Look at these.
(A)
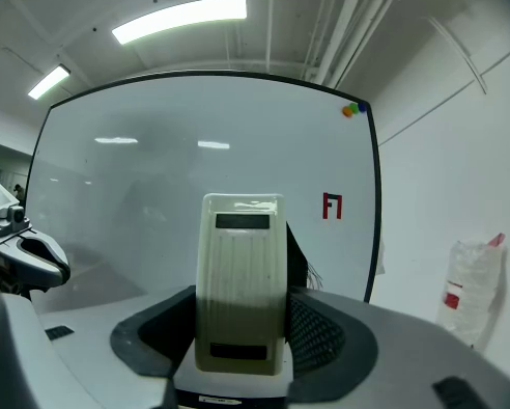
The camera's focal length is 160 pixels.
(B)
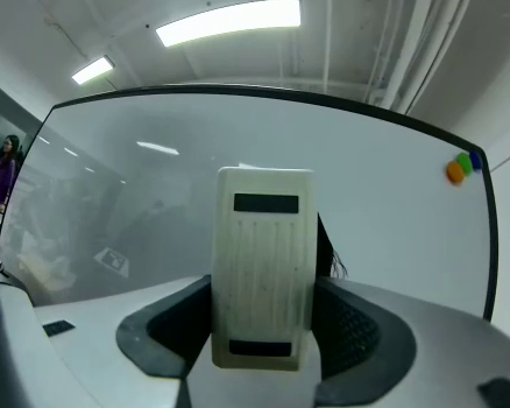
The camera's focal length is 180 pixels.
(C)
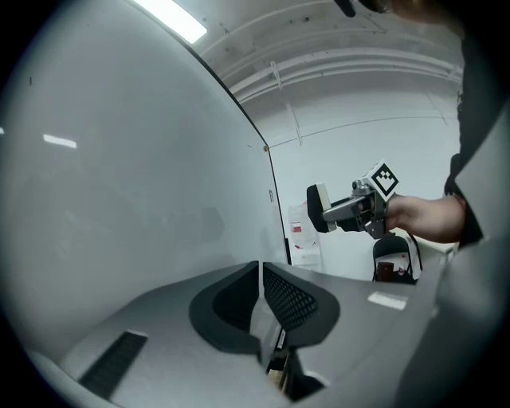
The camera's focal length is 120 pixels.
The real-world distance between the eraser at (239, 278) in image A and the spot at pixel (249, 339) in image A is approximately 37 mm.
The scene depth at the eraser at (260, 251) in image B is 87 mm.
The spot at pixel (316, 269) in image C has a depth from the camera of 1063 mm.
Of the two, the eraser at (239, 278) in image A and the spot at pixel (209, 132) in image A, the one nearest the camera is the eraser at (239, 278) in image A.
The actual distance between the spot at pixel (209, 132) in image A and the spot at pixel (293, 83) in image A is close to 268 mm.
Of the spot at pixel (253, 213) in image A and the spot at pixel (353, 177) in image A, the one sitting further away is the spot at pixel (353, 177) in image A.
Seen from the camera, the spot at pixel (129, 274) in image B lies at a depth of 178 mm.
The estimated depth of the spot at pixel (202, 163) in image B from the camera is 206 mm.
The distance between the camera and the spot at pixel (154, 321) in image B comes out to 49 mm.
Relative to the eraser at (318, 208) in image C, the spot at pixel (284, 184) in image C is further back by 1227 mm.
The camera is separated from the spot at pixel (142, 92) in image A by 322 mm.
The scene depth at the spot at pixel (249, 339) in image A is 73 mm.
